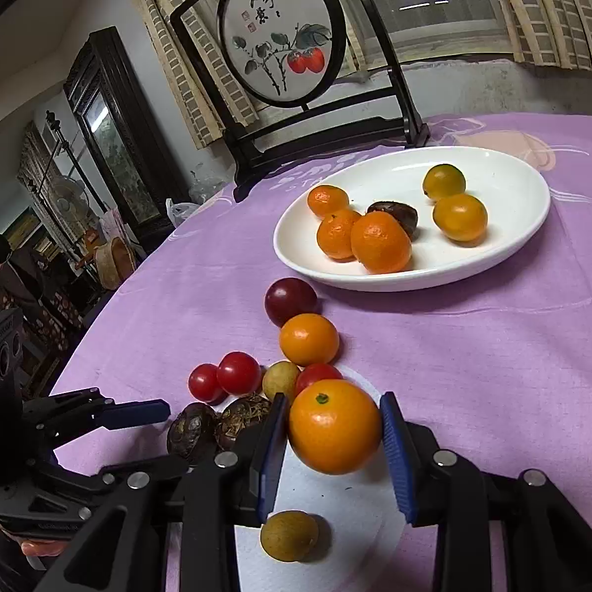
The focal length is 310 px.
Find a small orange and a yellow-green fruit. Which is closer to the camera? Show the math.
Small orange: at (380, 242), depth ≈ 19.1 cm
Yellow-green fruit: at (290, 534), depth ≈ 10.9 cm
Depths: 10.9 < 19.1
Answer: yellow-green fruit
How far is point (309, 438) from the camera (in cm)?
10.2
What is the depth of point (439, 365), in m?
0.164
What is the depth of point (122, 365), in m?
0.291
